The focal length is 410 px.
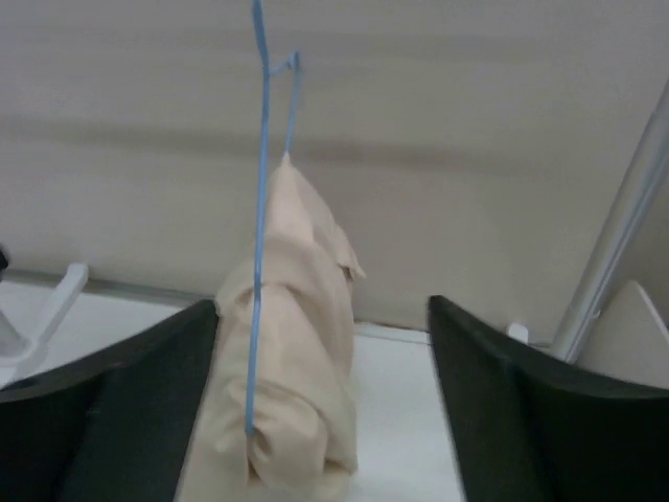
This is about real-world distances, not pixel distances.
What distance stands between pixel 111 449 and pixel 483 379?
81 millimetres

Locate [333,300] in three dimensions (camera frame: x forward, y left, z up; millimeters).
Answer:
(333, 2, -38)

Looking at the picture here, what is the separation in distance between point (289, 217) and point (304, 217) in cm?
1.7

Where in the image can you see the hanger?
(258, 209)

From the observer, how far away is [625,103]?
1.385 feet

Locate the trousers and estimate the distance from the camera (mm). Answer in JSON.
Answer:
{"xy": [304, 346], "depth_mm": 292}

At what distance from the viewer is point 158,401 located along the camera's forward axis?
0.102 m

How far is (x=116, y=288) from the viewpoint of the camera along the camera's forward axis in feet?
2.370

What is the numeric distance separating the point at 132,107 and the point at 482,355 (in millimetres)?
560

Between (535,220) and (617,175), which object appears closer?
(617,175)

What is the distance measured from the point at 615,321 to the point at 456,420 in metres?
0.564

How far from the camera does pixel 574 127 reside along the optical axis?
445 mm

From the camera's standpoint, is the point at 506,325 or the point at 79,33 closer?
the point at 79,33

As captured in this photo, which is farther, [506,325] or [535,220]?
[506,325]

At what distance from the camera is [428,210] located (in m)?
0.540

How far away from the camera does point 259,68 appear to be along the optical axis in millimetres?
465

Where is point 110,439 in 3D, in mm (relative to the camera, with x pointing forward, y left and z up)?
(81, 45, -37)

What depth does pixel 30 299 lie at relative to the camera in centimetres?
69.6

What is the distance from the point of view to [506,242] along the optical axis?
0.549 meters
